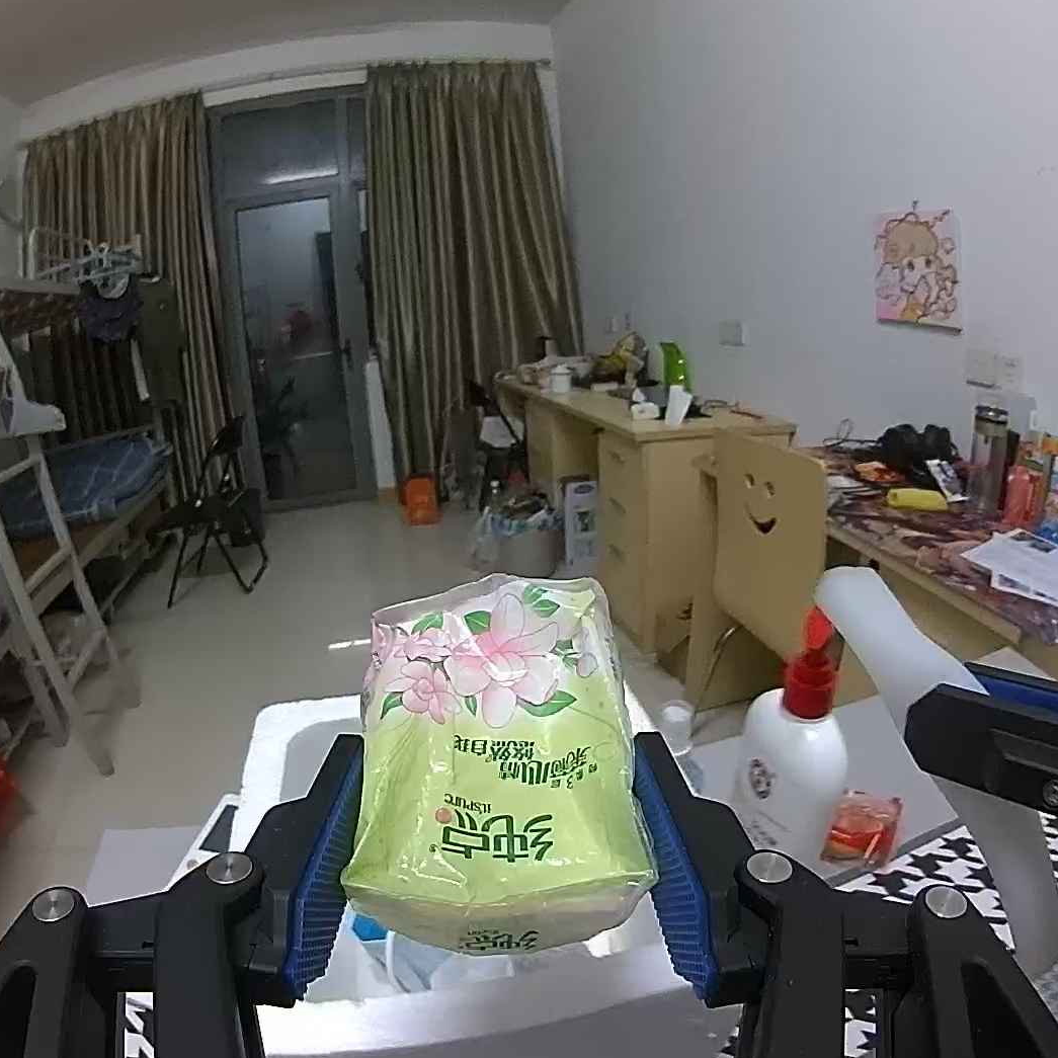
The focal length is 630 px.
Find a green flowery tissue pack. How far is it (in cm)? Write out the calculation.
Position in the image: (497, 774)
Edges: (363, 790), (632, 743)
Span in pixels = √((632 − 363)² + (790 − 743)²) = 273 px
True span ≈ 5.0 cm
Distance from the camera = focal length × true span ÷ span in pixels = 630 × 5.0 ÷ 273 = 11.5 cm
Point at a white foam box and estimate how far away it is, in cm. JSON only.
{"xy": [492, 1045], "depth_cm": 14.0}
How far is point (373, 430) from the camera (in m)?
3.702
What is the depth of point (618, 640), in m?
2.150
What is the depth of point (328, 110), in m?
2.888
